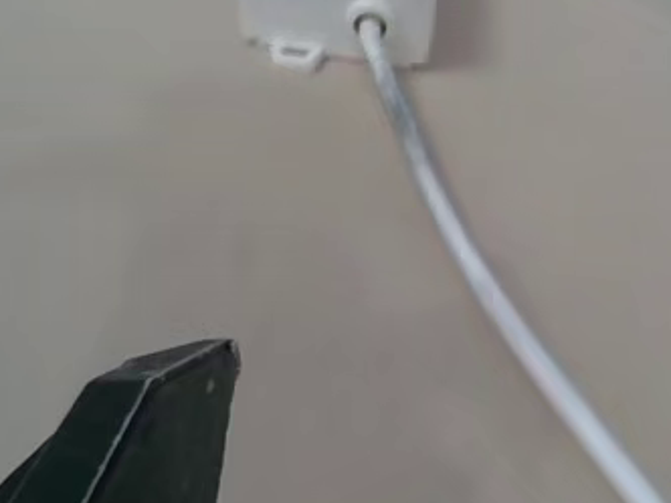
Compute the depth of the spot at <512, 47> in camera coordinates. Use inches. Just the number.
11.0

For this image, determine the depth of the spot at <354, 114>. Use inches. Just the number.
10.0

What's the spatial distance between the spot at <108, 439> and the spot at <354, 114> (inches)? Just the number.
7.6

